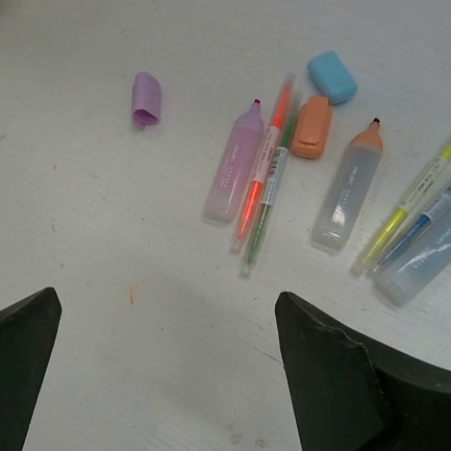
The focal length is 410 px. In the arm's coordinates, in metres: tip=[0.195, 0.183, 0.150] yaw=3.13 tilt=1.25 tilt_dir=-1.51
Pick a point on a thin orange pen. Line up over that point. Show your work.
Thin orange pen: pixel (270, 141)
Where the gripper would land: (214, 350)
Gap right in the picture ≈ 0.046 m
Gap up in the picture ≈ 0.152 m
Picture right, in the arm's axes = (cos(yaw), sin(yaw)) = (cos(3.13), sin(3.13)) = (-1.000, 0.012)
Picture up, in the arm's axes = (-sin(yaw), cos(yaw)) = (-0.012, -1.000)
Move = gap right × picture right + gap up × picture up = 0.046 × (-1.000, 0.012) + 0.152 × (-0.012, -1.000) = (-0.048, -0.151) m
New position = tip + move = (0.195, 0.183) + (-0.048, -0.151) = (0.147, 0.032) m
Distance to move = √((-0.048)² + (-0.151)²) = 0.158 m
Lined up before the move (within 0.02 m)? 0.158 ≥ 0.02, so no
